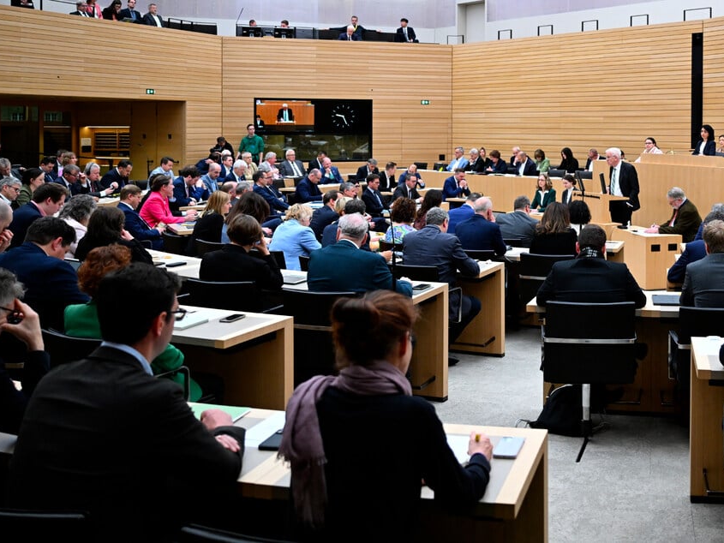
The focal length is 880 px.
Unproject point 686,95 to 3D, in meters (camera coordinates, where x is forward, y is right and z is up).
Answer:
(16.76, 6.22, 3.38)

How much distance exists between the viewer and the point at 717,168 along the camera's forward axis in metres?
12.6

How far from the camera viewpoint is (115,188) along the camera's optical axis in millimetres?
13192

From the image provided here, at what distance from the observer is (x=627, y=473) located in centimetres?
487

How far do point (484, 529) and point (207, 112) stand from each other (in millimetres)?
17428

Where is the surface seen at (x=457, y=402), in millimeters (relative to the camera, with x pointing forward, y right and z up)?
(6236, 682, -934)

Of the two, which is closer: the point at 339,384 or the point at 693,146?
the point at 339,384

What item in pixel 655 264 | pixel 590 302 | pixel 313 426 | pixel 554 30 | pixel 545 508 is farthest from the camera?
pixel 554 30

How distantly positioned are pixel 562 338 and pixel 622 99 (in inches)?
557

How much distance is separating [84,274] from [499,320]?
441 centimetres

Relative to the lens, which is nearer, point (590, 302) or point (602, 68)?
point (590, 302)

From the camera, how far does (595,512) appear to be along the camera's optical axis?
4.30 m

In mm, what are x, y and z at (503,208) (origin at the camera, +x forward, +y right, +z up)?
(17006, 2740, 1221)

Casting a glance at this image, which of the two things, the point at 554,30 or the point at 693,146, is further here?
the point at 554,30

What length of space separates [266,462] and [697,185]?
454 inches

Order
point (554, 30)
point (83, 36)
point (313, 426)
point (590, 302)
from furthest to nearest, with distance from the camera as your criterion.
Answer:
point (554, 30)
point (83, 36)
point (590, 302)
point (313, 426)

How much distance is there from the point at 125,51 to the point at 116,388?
16.0 m

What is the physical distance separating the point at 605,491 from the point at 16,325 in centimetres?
304

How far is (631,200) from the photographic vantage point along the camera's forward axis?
503 inches

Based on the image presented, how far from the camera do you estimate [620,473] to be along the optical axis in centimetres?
487

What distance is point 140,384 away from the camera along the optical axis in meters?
2.37

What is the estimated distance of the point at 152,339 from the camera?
2.56m

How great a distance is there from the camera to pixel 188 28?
19.1 metres
